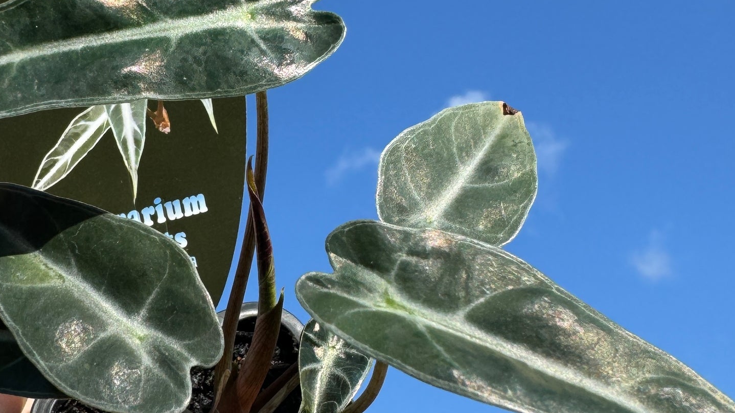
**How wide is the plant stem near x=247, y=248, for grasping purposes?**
0.1 in

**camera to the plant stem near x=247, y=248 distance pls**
10.1 in

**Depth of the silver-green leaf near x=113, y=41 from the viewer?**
8.3 in

